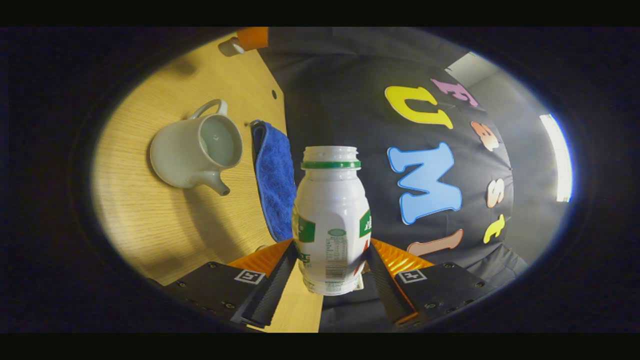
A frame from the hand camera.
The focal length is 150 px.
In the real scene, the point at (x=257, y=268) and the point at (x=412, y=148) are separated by 65.5 centimetres, point to point.
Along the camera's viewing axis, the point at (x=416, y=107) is 47.3 centimetres out.
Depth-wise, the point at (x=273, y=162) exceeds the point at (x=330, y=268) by 20.6 centimetres.
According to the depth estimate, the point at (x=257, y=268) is 8.4 centimetres from the camera.
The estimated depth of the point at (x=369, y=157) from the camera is 52.5 centimetres.
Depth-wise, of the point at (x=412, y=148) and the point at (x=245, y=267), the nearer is the point at (x=245, y=267).
